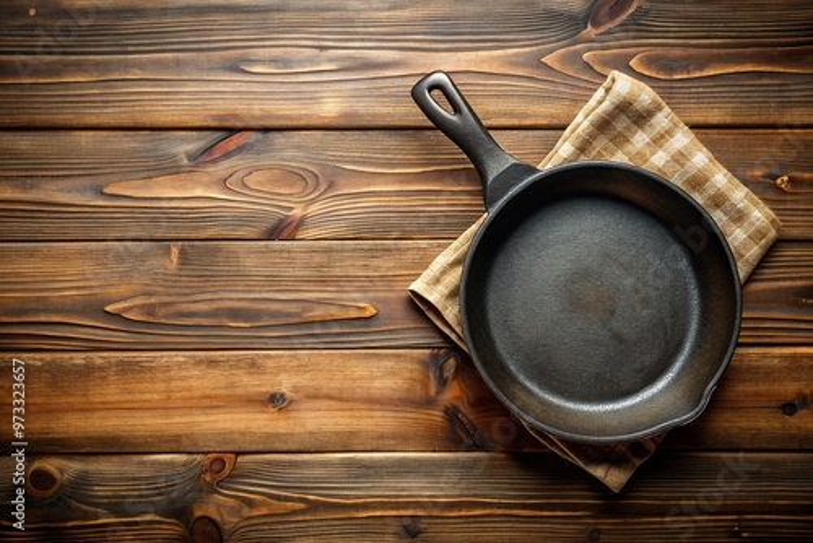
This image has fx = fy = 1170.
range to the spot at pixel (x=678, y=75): 116 centimeters.
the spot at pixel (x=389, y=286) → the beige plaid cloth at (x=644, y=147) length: 28 centimeters.
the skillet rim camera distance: 108 centimeters.
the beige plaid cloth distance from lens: 113 centimeters.
